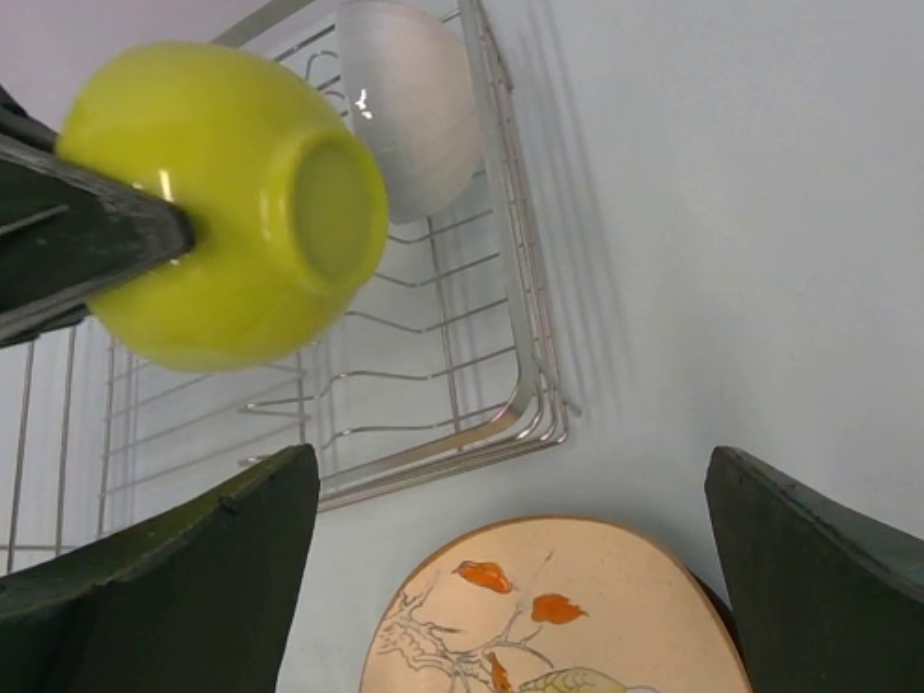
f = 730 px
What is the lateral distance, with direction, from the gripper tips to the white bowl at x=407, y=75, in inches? left: 2.0 in
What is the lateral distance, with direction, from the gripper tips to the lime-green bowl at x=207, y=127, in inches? left: 3.4 in
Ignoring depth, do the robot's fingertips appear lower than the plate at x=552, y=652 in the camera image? no
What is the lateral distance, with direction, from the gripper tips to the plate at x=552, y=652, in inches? right: 0.7 in
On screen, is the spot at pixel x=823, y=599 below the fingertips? yes
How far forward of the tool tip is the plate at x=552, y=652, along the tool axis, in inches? 1.4 in
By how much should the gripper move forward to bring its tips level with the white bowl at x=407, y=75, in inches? 10.0 in
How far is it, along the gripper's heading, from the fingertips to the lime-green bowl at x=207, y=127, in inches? 4.1 in
